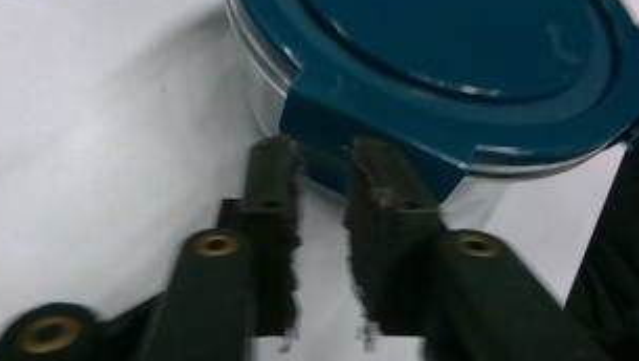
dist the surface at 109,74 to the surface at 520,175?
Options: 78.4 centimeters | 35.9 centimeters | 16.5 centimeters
16.5 centimeters
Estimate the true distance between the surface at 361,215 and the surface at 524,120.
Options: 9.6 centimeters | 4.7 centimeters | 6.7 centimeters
6.7 centimeters
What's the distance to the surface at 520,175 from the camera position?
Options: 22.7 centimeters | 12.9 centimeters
12.9 centimeters
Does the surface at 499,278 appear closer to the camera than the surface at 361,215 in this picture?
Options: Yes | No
Yes
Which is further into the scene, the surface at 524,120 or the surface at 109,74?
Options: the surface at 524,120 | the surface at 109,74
the surface at 109,74
